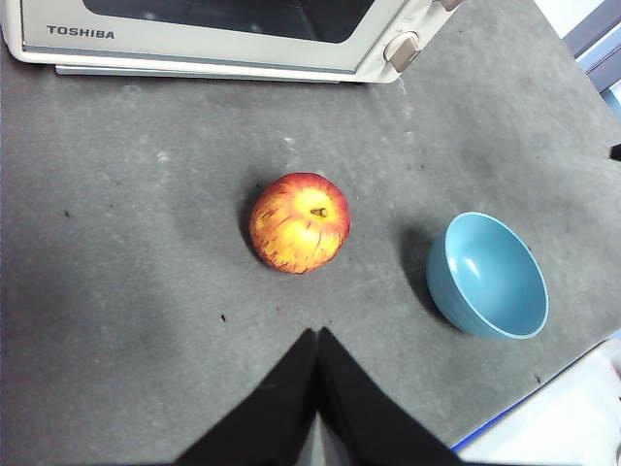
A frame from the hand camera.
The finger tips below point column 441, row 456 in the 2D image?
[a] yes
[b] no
b
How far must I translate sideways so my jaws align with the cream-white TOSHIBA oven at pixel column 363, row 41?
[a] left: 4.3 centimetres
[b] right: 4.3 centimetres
b
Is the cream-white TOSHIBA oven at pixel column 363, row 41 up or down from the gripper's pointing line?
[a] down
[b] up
b
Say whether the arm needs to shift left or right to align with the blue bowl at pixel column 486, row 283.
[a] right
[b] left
a
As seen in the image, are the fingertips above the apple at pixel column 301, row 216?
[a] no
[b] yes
a
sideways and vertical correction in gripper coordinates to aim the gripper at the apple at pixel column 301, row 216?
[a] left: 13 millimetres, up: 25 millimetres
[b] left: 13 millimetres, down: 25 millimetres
b
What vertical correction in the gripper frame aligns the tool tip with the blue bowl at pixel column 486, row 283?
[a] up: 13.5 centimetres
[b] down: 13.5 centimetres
b
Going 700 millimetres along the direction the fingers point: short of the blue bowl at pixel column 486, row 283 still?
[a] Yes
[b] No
b
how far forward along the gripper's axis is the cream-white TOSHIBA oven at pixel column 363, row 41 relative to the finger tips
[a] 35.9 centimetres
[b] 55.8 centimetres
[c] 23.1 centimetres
a
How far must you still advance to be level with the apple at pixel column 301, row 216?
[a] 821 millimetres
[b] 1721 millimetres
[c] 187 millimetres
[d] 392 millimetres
c
